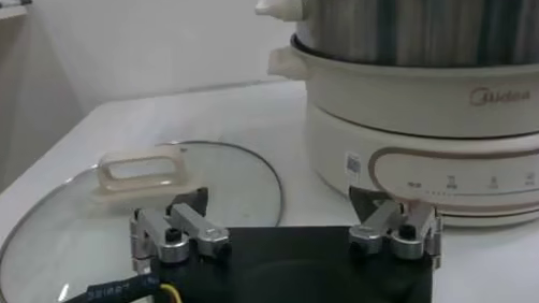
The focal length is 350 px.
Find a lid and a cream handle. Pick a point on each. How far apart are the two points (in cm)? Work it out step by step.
Lid: at (66, 251), depth ~ 33.0 cm
Cream handle: at (168, 152), depth ~ 35.4 cm
Difference across the image ~ 12.9 cm
Depth difference = 35.4 - 33.0 = 2.4 cm
Straight-line distance = sqrt(difference across the image**2 + depth difference**2) = sqrt(12.9**2 + 2.4**2) = 13.1 cm
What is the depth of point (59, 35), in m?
0.69
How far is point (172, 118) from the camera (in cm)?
61.3
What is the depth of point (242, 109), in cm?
61.9
